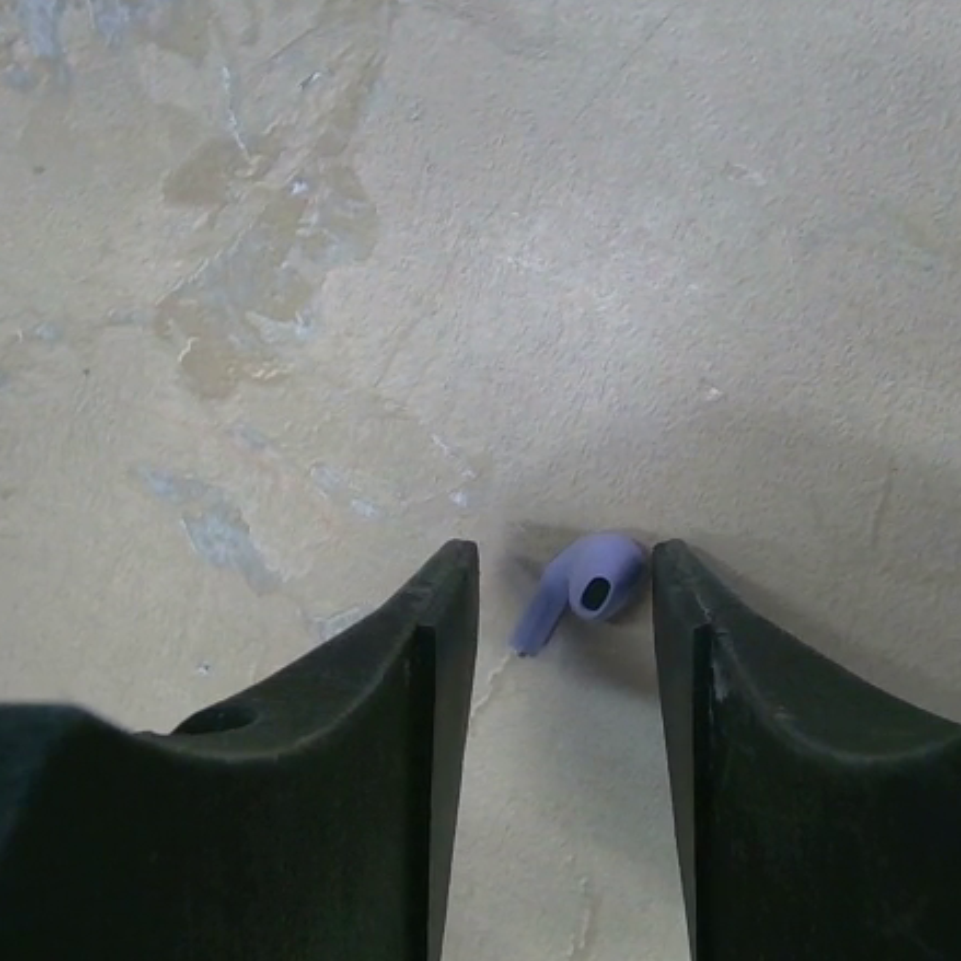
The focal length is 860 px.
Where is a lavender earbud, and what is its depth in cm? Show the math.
Pixel: (594, 576)
Edges: (547, 566), (601, 621)
Apparent size = sqrt((601 - 547)^2 + (621 - 566)^2) = 77 px
True size ≈ 1.5 cm
Distance = focal length * true size / apparent size = 860 * 1.5 / 77 = 16.8 cm
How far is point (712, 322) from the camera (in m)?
0.143
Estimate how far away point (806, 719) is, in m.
0.075
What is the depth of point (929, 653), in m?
0.142
